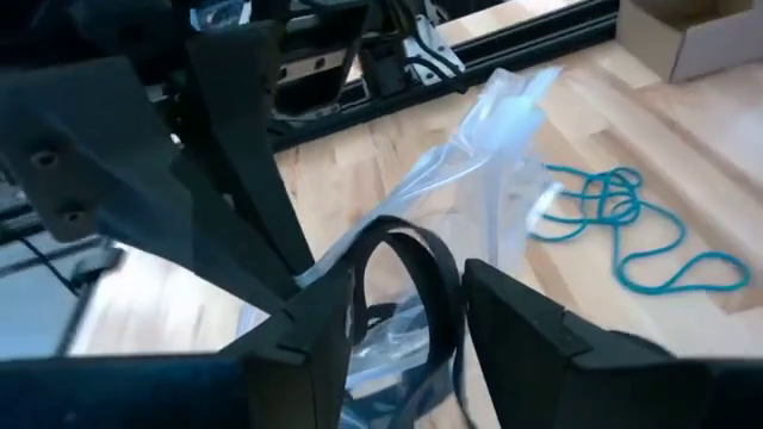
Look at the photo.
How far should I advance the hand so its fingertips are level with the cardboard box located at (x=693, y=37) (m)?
0.272 m.
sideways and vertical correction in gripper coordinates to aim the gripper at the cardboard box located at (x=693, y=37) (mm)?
Right: 262 mm; up: 81 mm.
